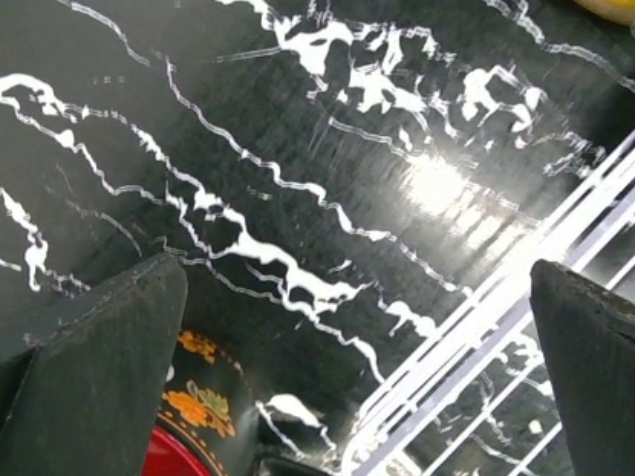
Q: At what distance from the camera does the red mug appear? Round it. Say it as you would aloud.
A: Eighteen centimetres
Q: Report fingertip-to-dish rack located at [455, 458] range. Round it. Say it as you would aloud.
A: Nineteen centimetres
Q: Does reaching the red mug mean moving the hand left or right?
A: Left
